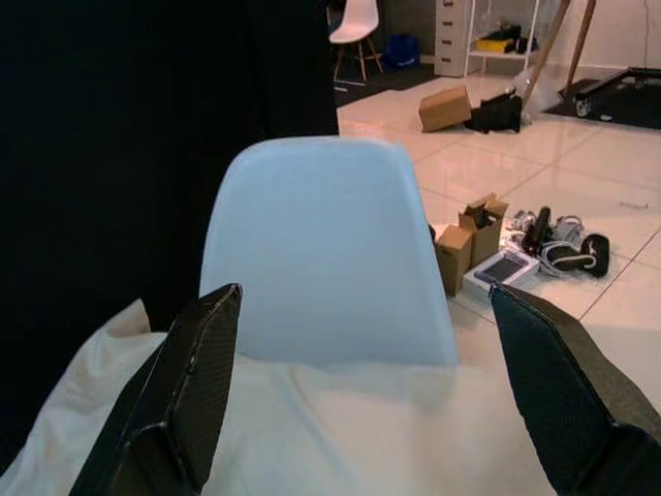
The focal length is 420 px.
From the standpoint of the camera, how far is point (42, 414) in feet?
1.340

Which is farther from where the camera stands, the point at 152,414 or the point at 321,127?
the point at 321,127

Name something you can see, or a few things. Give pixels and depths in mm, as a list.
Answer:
- chair (324, 248): 481 mm

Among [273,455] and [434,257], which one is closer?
[273,455]

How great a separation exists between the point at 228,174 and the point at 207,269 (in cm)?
12.1

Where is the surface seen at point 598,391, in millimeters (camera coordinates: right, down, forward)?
(46, 25, 71)

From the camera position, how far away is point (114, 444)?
6.5 centimetres

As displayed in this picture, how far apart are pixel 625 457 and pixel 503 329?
0.041m

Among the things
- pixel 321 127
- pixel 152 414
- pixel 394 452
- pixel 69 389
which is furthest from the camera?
pixel 321 127

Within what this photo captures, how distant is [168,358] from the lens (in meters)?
0.079

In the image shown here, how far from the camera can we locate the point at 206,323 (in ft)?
0.289

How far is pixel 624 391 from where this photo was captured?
2.81 inches

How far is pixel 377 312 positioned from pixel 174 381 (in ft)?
1.325

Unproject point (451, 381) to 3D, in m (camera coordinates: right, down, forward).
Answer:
(0.120, 0.136, 0.414)

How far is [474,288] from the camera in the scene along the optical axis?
4.224 feet

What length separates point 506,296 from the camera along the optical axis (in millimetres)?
105

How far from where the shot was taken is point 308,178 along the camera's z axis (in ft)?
1.572

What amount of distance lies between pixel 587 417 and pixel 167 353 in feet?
0.248
